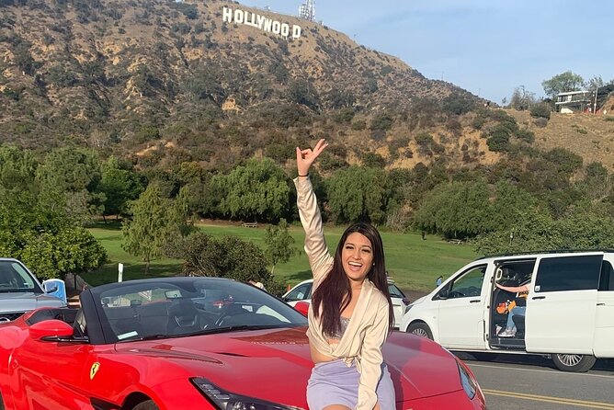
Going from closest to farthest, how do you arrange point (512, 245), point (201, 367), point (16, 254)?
point (201, 367), point (16, 254), point (512, 245)

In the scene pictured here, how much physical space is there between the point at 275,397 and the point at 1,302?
6120 millimetres

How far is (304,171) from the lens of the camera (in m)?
4.20

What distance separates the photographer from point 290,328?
5121mm

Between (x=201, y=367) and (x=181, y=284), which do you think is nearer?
(x=201, y=367)

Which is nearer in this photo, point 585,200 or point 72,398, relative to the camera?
point 72,398

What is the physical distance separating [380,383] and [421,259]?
5880cm

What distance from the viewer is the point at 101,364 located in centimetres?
438

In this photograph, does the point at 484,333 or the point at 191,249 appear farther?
the point at 191,249

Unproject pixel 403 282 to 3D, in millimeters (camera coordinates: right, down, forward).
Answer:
(6009, 4859, 44281)

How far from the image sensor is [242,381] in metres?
3.68

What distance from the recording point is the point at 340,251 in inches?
153

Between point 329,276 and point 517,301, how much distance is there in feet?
31.4

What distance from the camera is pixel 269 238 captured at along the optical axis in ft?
140

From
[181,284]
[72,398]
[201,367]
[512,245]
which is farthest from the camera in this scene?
[512,245]

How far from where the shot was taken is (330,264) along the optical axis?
13.4 feet

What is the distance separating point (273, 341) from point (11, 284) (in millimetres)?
6826

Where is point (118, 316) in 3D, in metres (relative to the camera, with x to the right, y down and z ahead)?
(-1.34, 0.79, 5.02)

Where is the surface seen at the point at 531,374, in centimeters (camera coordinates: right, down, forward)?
(348, 262, 1095)

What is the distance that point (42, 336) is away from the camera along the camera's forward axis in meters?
5.01

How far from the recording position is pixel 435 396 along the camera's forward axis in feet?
13.3

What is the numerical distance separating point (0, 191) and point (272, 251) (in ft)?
69.8

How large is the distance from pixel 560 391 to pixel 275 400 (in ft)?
22.0
